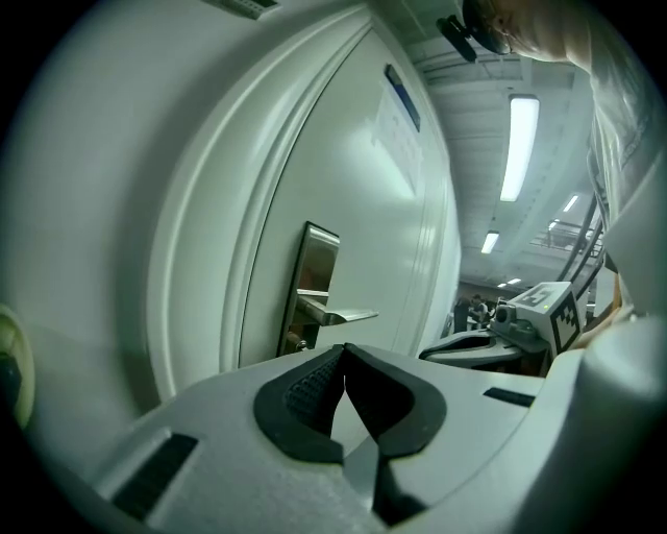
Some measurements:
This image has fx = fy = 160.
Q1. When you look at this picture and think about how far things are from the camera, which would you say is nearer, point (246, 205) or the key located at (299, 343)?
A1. Point (246, 205)

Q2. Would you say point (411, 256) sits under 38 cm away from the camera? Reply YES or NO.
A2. NO

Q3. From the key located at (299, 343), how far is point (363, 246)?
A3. 22.9 cm

